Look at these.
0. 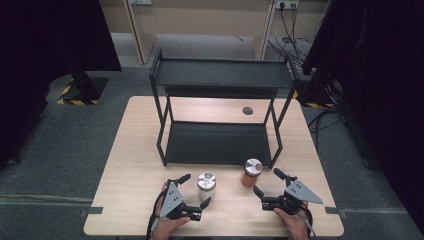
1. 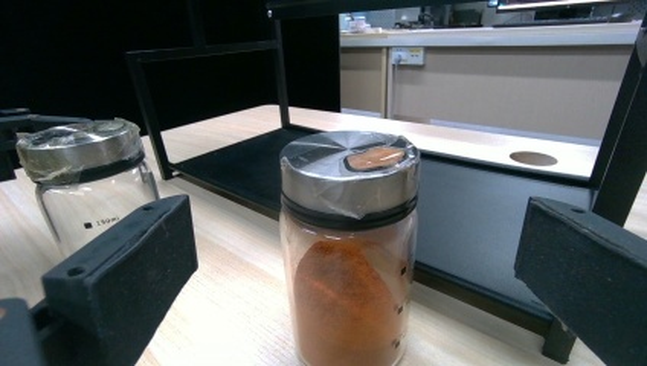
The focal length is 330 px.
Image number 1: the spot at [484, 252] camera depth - 10 inches
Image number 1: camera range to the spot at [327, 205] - 5 inches
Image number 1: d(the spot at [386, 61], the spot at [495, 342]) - 65 inches
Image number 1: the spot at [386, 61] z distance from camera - 66 inches
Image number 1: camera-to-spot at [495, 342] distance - 7 inches
